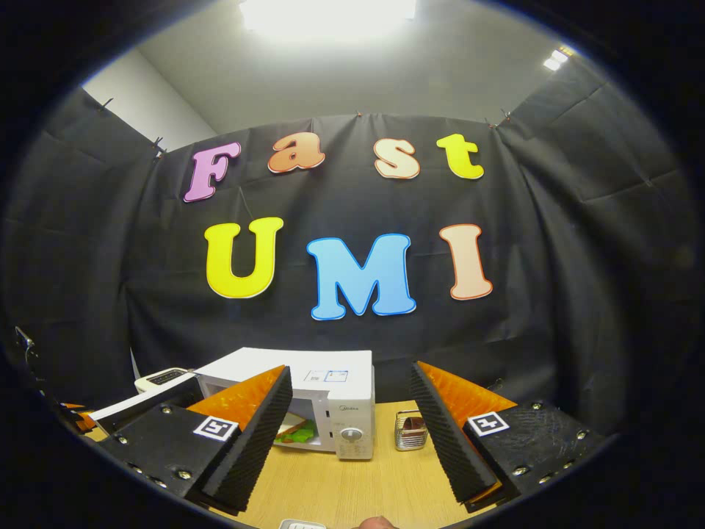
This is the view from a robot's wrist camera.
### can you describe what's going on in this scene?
a wide-angle view looks past two black and orange gripper jaws toward a light wooden table with a white microwave on it. behind it hangs a black cloth backdrop with big colourful letters spelling "fast umi". a bright ceiling light shines from above.

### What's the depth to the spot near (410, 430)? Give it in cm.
38.2cm.

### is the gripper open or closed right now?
it's open

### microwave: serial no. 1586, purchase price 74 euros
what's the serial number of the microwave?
1586

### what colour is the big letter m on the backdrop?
blue

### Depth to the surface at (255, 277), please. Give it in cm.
74.7cm.

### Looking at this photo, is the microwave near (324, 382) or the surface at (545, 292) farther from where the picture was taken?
The surface at (545, 292).

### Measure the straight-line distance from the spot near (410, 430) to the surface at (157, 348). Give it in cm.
101.7cm.

